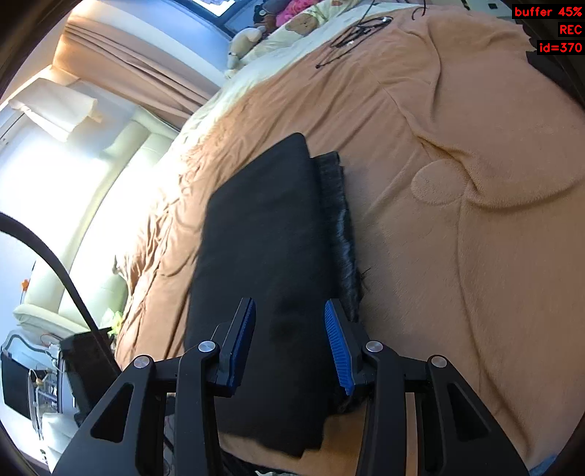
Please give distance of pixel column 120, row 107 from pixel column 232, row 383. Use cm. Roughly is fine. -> Close to 189 centimeters.
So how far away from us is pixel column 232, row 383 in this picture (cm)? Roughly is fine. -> I'd say 6 centimeters.
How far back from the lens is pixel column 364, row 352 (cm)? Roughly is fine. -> 7 centimeters or so.
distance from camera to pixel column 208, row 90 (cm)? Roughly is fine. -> Around 126 centimeters.
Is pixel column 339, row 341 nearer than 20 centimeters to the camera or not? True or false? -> true
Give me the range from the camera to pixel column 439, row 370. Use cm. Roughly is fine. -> Estimated at 6 centimeters.
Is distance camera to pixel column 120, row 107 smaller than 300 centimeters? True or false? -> true
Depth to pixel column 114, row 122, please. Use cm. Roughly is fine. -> Looks like 102 centimeters.
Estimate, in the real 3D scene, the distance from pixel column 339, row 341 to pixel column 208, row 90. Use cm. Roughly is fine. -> ~175 centimeters
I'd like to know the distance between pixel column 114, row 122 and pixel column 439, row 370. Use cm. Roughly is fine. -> About 181 centimeters.
